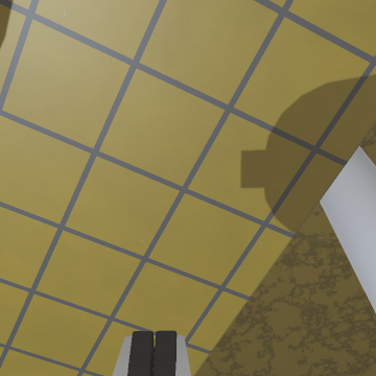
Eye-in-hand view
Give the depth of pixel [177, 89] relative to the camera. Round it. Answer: 24 cm.
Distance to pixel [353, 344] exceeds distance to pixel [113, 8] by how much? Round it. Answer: 142 cm.
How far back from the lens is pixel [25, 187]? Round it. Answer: 27 cm.
